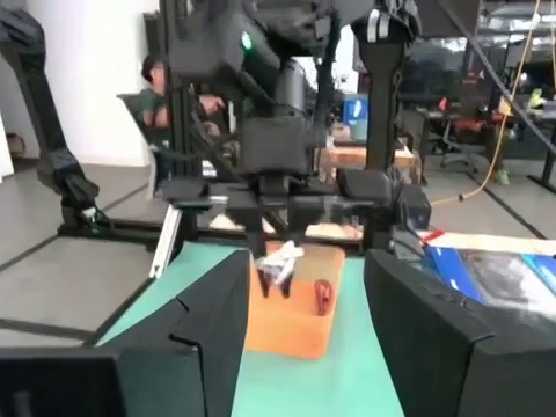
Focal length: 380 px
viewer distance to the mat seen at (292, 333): 0.44 metres
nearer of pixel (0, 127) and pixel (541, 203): pixel (541, 203)
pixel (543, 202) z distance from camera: 3.15 metres
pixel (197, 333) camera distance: 0.06 metres
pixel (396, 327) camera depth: 0.08 metres
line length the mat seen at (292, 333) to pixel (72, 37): 4.19 metres
